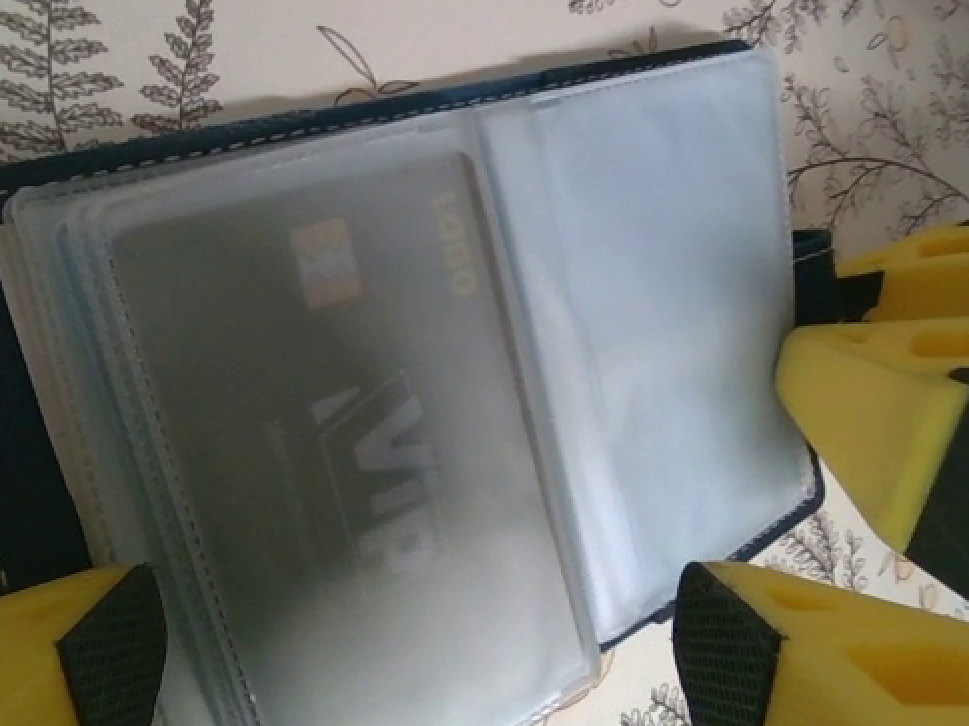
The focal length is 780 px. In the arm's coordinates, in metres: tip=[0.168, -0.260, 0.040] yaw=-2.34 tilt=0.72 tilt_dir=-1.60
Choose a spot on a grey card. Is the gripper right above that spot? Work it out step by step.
Grey card: at (355, 435)
Going straight down, the gripper lands at: (352, 565)
Offset right in the picture ≈ 0.001 m
Offset up in the picture ≈ 0.018 m
Picture right, in the arm's axes = (cos(yaw), sin(yaw)) = (cos(-2.34), sin(-2.34)) = (-0.696, -0.718)
Picture up, in the arm's axes = (-sin(yaw), cos(yaw)) = (0.718, -0.696)
Move = offset right × picture right + offset up × picture up = 0.001 × (-0.696, -0.718) + 0.018 × (0.718, -0.696) = (0.012, -0.013) m
Goal = tip + move = (0.168, -0.260) + (0.012, -0.013) = (0.180, -0.273) m
Distance to move = √(0.012² + (-0.013)²) = 0.018 m
Lined up (within 0.02 m)? 0.018 < 0.02, so yes
